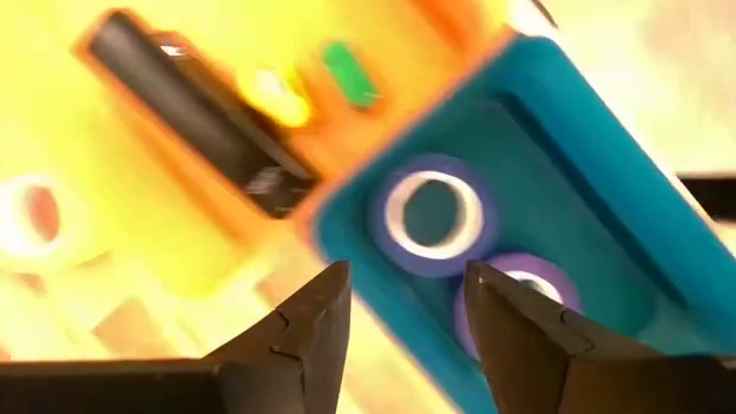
1. At what distance from the camera does pixel (291, 342) appear?
About 0.063 m
2. need distance pixel (387, 222) to pixel (538, 262)
About 0.082 m
3. At what distance from the camera does pixel (387, 222) appear?
About 0.205 m
4. Give me the depth of pixel (34, 115).
About 0.219 m
5. Give the depth of pixel (412, 256) relative to the camera.
About 0.205 m
6. Check whether the distance from the camera to pixel (203, 191) exceeds 0.5 m. Reply YES or NO.
NO
